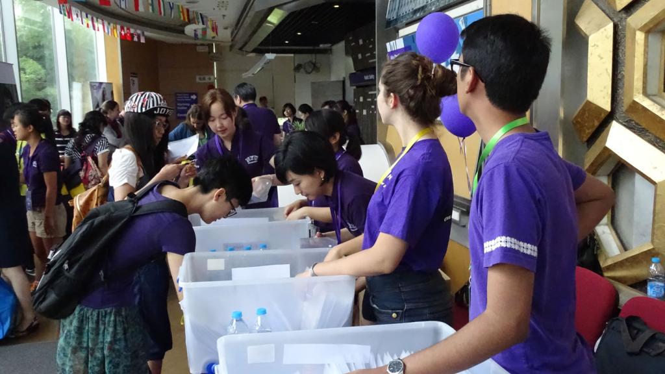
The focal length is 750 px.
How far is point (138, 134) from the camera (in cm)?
310.2
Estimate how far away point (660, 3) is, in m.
2.346
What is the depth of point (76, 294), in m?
2.274
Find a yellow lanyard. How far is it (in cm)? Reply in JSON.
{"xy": [403, 154], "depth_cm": 206.1}
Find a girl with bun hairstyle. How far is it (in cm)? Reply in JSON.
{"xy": [404, 204], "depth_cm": 193.0}
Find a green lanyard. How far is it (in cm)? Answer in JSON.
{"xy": [493, 143], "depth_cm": 154.9}
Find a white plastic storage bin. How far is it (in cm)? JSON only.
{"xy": [254, 236], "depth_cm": 279.9}
